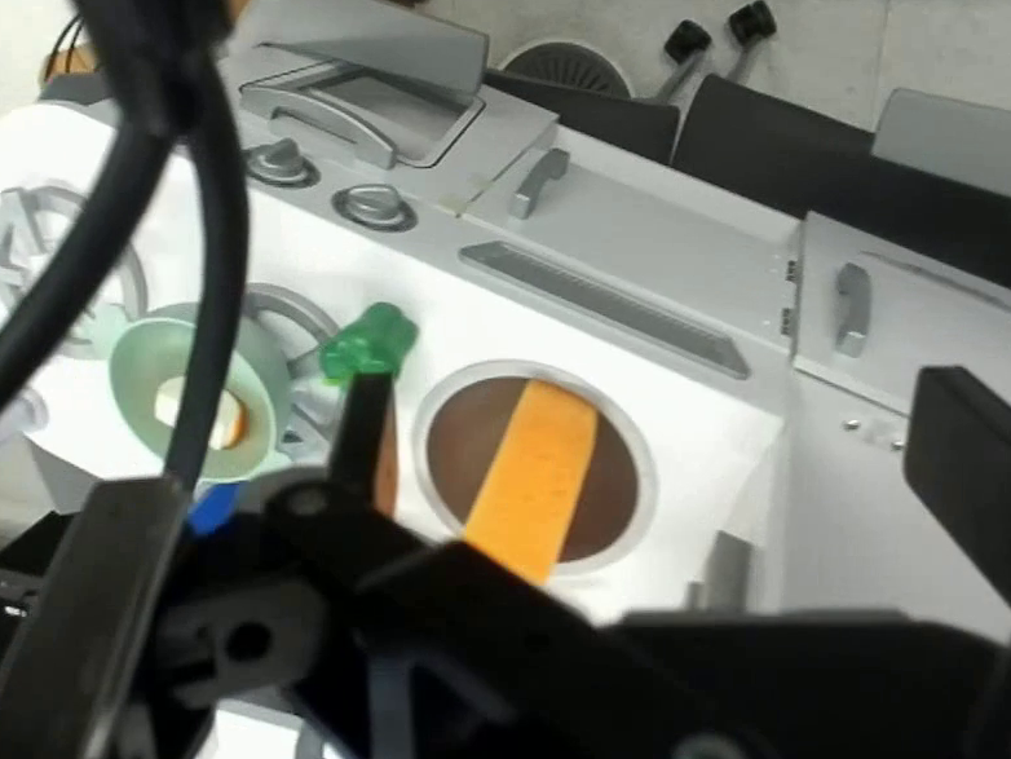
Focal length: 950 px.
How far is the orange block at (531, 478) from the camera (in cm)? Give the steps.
Actual size ~ 5.5 cm
Edges: (492, 462), (578, 499)
Apparent size = sqrt((578 - 492)**2 + (499 - 462)**2) = 94 px
Depth = focal length * actual size / apparent size = 950 * 5.5 / 94 = 55.6 cm
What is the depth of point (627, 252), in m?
0.70
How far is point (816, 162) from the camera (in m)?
0.89
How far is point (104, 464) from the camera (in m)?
0.71
